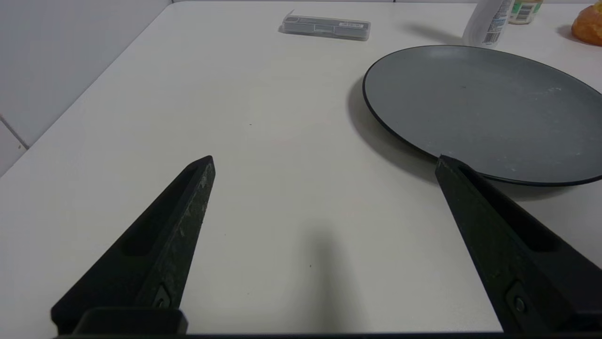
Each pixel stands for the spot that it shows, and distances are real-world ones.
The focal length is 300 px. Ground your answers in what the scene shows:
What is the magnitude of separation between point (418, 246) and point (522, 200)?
3.81 inches

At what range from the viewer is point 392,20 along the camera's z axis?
1.573 feet

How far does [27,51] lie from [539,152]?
1.490 feet

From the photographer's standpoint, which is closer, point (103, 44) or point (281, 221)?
point (281, 221)

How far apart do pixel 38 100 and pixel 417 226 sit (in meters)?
0.348

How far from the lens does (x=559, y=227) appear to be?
21.0cm

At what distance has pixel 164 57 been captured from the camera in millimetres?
394

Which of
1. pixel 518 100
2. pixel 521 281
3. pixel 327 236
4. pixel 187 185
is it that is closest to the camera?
pixel 521 281

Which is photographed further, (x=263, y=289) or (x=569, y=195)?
(x=569, y=195)

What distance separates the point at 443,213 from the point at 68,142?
328mm

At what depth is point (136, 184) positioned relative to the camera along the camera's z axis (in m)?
0.242

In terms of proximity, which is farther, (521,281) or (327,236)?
(327,236)

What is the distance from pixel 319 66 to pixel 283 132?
134mm

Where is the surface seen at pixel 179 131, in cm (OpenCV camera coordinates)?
(-11.2, -3.4, 28.8)

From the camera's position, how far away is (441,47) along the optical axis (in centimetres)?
35.7

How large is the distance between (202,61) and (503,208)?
0.375 meters

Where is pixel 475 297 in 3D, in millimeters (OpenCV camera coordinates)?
(105, 77, 178)

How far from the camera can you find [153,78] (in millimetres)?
356

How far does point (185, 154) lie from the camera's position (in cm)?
26.5

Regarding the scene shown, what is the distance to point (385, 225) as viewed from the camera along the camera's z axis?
0.213 meters

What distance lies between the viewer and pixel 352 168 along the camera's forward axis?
252 mm

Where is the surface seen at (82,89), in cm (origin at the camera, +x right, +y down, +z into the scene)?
(-23.9, -8.6, 33.3)

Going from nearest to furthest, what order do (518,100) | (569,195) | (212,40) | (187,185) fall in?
1. (187,185)
2. (569,195)
3. (518,100)
4. (212,40)
